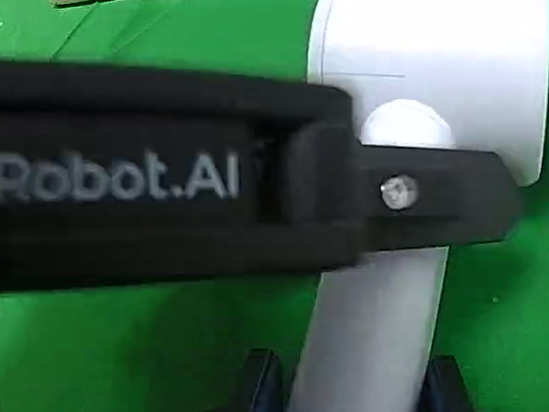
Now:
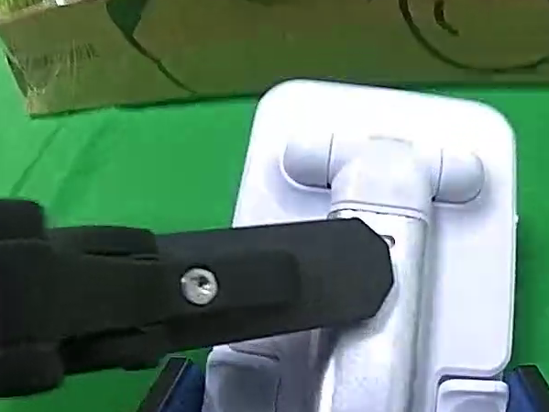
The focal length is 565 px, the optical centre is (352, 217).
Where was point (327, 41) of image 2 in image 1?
out of view
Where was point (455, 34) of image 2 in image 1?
out of view
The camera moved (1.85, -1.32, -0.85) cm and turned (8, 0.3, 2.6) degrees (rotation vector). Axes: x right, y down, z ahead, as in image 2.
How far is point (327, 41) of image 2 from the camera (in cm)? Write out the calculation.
In image 1: out of view, so can't triangulate
Estimated depth ~ 21.4 cm
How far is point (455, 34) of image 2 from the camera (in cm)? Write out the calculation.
In image 1: out of view, so can't triangulate
Estimated depth ~ 19.8 cm
